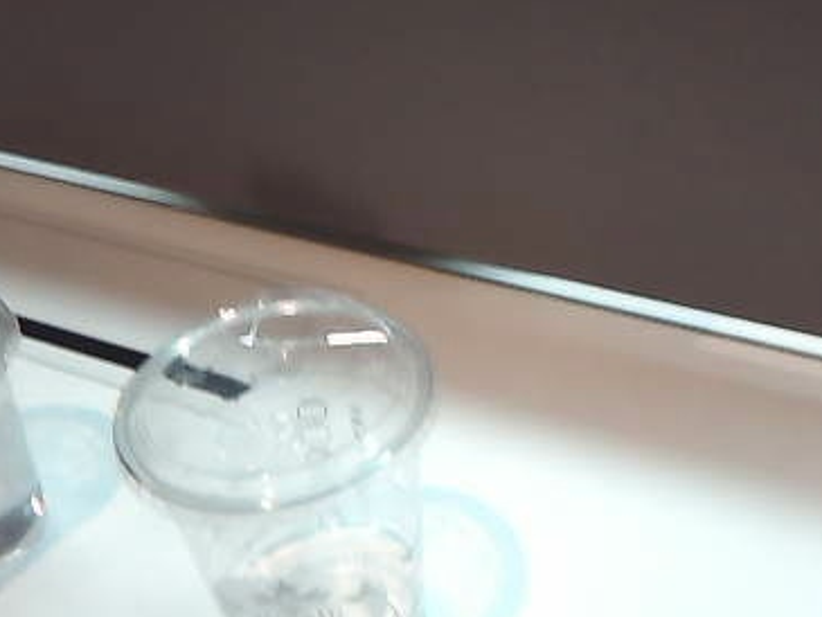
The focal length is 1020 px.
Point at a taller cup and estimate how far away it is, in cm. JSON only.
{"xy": [289, 505], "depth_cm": 28.3}
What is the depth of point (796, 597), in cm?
41.8
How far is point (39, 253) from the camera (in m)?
0.65
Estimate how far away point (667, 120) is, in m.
0.47
